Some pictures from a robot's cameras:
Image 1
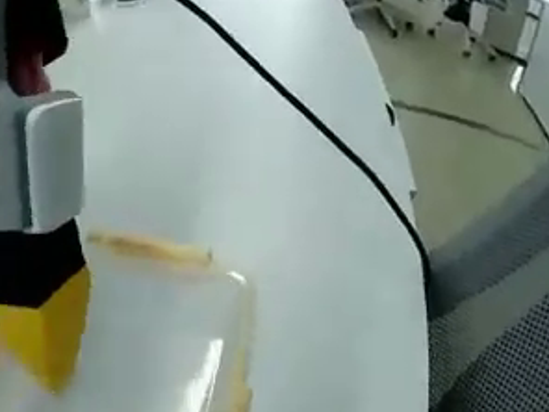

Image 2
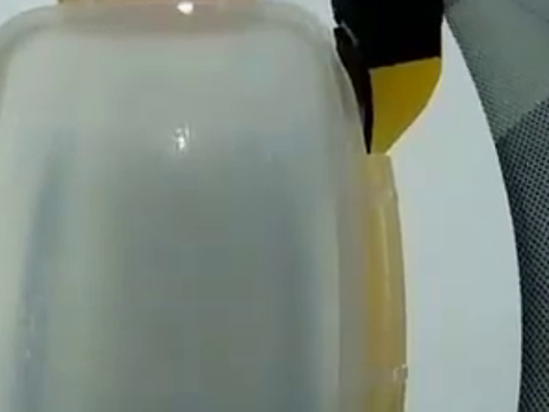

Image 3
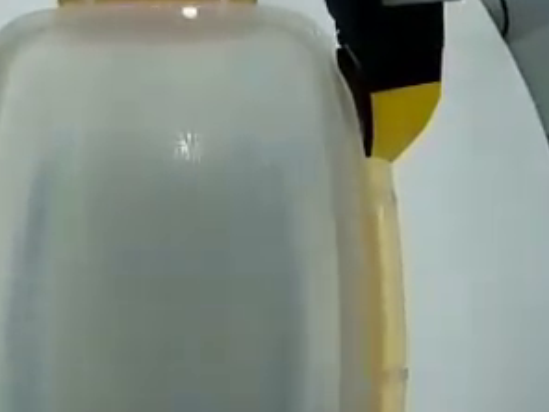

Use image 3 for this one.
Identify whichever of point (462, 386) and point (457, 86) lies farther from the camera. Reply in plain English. From the camera's viewpoint, the farther of point (462, 386) and point (457, 86) is point (457, 86).
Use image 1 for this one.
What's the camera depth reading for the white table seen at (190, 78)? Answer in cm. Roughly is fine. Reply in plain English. In camera coordinates, the white table seen at (190, 78) has a depth of 41 centimetres.
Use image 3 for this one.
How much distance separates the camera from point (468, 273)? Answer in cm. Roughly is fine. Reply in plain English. From the lens, point (468, 273) is about 18 centimetres away.
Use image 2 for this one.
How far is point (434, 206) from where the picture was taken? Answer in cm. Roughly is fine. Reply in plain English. The depth of point (434, 206) is 18 centimetres.
